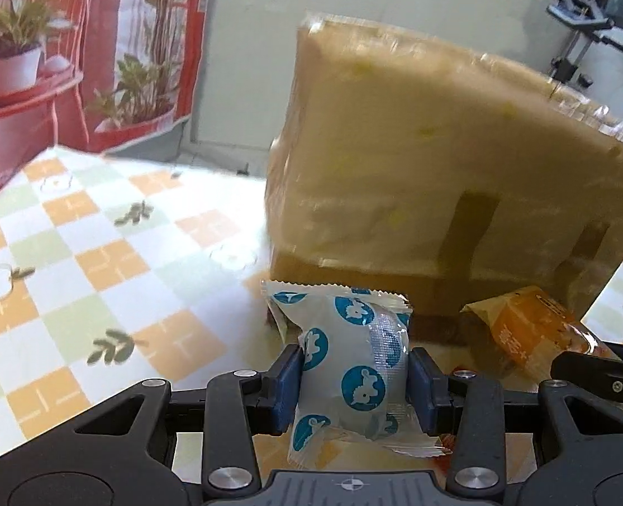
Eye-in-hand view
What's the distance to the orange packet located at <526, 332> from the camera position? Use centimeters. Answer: approx. 19.9 cm
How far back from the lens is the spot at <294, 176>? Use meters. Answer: approx. 0.248 m
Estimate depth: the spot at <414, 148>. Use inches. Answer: approx. 9.0 in
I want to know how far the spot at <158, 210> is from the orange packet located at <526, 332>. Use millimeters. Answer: approx. 366 mm
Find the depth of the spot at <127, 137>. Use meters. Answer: approx. 1.153 m
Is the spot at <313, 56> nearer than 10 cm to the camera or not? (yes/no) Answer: no
